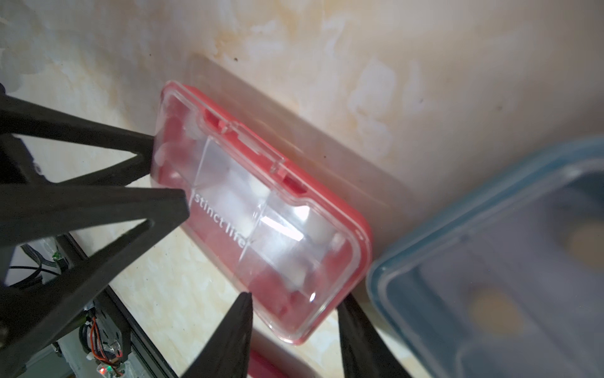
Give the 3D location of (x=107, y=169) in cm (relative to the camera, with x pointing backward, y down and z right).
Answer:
(-12.4, -0.8, -11.0)

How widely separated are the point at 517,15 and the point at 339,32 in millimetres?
47

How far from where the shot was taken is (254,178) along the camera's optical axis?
0.287ft

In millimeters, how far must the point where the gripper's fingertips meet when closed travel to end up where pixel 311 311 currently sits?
11

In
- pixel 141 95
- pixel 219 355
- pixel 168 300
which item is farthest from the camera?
pixel 168 300

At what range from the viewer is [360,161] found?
0.266ft

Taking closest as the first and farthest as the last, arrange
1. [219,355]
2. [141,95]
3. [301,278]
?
[219,355] → [301,278] → [141,95]

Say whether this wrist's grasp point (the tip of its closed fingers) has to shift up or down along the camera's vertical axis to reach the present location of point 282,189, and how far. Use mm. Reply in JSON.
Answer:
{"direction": "up", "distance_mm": 49}

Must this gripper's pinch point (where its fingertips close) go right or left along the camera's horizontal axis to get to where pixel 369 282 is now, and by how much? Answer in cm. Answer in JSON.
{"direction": "right", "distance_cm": 2.8}

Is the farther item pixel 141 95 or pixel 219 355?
pixel 141 95

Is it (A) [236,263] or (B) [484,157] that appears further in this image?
(A) [236,263]

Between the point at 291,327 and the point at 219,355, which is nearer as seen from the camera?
the point at 219,355

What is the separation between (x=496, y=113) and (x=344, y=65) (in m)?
0.048

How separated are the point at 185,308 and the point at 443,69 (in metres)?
0.218

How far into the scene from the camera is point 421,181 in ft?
0.239

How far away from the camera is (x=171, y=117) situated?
106 mm

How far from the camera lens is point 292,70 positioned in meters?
0.086

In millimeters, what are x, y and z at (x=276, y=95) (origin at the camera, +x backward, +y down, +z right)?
(-92, -36, -9)

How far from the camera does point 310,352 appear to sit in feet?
0.378

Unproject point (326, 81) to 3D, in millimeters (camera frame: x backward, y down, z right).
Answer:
(-81, -36, 11)

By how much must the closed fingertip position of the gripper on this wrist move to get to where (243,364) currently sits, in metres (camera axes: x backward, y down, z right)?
(0.014, 0.014, -0.021)

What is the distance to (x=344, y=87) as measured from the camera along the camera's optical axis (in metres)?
0.078

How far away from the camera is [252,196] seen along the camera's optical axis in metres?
0.090

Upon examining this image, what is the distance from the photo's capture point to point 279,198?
83 millimetres
